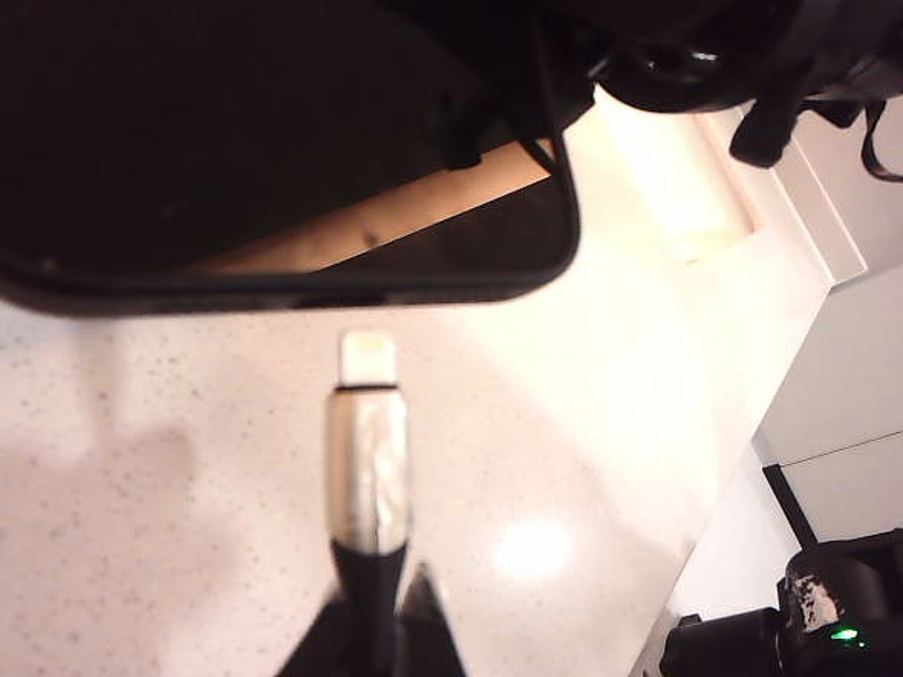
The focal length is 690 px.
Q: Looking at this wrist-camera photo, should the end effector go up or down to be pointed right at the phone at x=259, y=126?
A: up
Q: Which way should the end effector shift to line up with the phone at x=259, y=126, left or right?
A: left
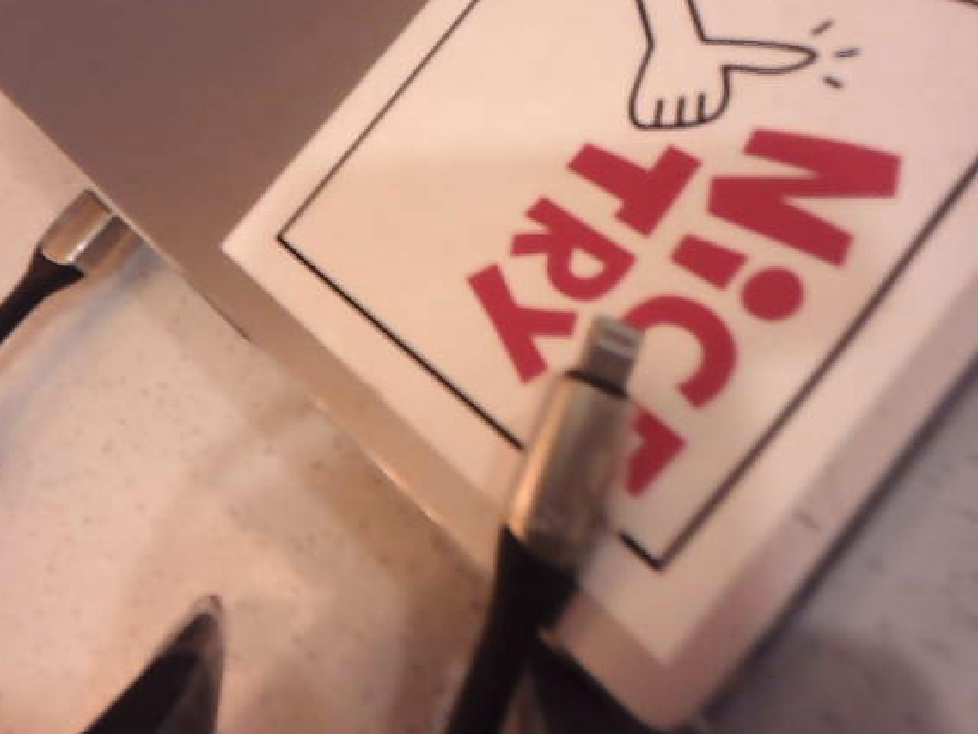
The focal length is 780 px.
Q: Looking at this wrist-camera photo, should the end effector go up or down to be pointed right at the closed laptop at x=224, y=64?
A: up
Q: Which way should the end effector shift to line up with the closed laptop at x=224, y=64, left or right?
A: left
